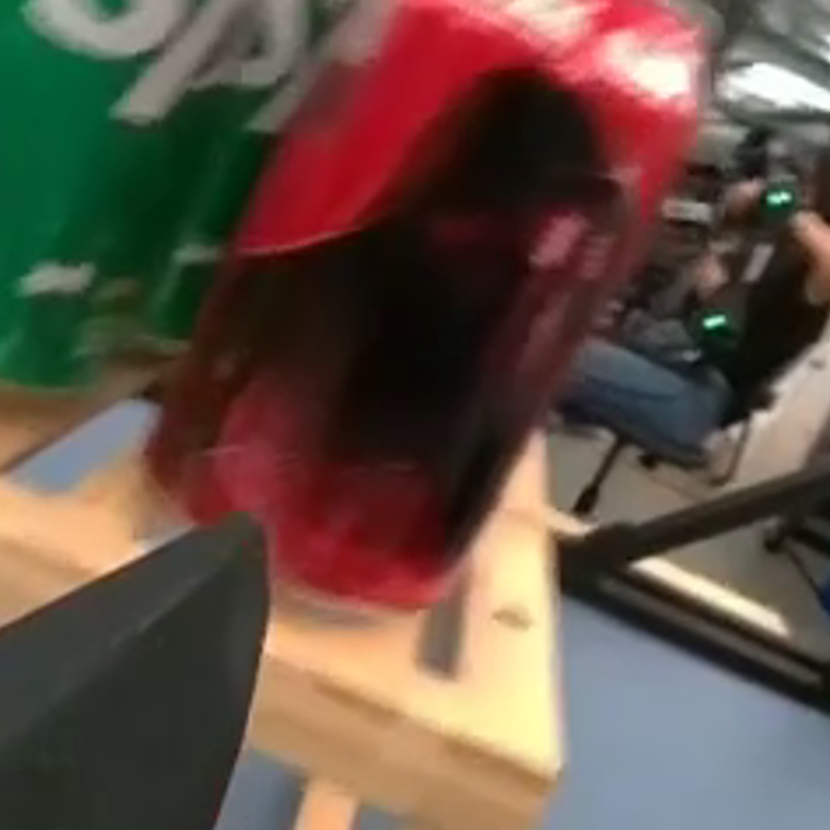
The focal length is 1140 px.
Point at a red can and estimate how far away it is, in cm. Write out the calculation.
Position in the image: (439, 239)
Endpoints: (268, 175), (582, 332)
Span in pixels = √((582 - 268)² + (332 - 175)²) = 351 px
Real span ≈ 6.0 cm
Distance from the camera = focal length × real span / span in pixels = 1140 × 6.0 / 351 = 19.5 cm
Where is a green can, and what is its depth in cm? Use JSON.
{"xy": [26, 124], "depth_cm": 19.5}
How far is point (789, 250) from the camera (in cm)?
276.6
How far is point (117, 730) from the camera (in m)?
0.076
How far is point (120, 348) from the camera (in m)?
0.238
